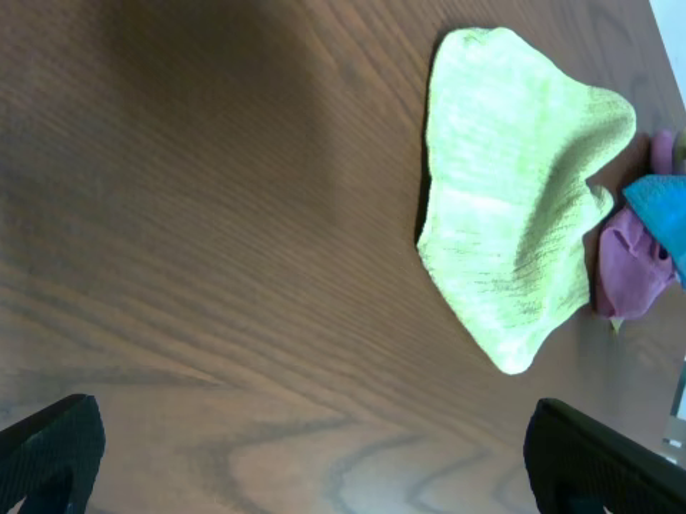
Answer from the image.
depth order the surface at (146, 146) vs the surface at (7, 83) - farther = The surface at (146, 146)
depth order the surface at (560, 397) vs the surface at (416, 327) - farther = The surface at (560, 397)
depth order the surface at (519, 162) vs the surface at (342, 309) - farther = The surface at (519, 162)
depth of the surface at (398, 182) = 30.5 cm
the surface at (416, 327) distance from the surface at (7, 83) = 27.6 cm
